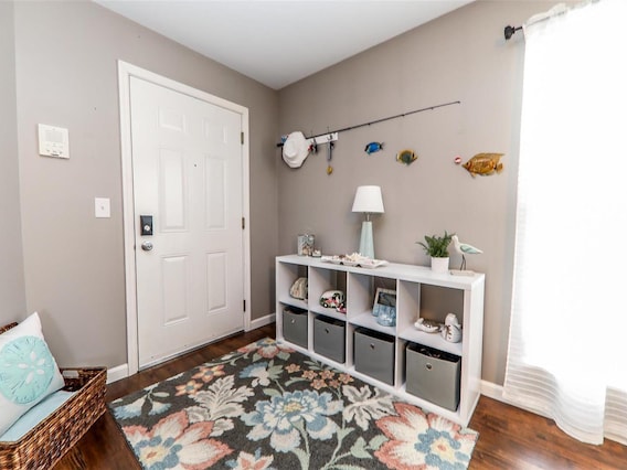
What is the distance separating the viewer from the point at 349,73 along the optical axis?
7.53 ft

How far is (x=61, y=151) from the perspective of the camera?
5.03 feet

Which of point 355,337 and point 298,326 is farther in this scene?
point 298,326

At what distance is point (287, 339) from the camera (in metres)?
2.32

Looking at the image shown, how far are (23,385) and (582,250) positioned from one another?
2593 mm

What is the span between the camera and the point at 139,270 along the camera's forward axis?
1.90 meters

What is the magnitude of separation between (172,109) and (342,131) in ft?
4.28

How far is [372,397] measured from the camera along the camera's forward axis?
5.49 ft

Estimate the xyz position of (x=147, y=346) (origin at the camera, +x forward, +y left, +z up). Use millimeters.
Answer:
(1957, 1183, -794)

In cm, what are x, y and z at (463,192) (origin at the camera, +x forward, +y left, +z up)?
(181, -92, 26)

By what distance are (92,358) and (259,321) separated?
4.46 feet

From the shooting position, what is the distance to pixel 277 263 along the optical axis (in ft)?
7.65

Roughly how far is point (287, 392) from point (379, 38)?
2.45m

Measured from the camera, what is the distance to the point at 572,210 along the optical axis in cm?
145

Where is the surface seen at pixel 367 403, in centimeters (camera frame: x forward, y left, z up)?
(162, -30, -95)

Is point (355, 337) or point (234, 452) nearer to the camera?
point (234, 452)

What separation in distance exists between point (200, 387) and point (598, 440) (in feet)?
6.64

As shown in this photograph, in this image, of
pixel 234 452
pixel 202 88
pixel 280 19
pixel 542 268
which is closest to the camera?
pixel 234 452

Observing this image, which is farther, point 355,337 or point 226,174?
point 226,174

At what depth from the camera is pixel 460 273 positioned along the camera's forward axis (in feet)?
5.52

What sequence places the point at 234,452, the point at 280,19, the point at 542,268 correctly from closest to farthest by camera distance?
the point at 234,452
the point at 542,268
the point at 280,19

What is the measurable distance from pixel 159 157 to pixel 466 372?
2.30 m

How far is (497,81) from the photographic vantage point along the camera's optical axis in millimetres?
1675
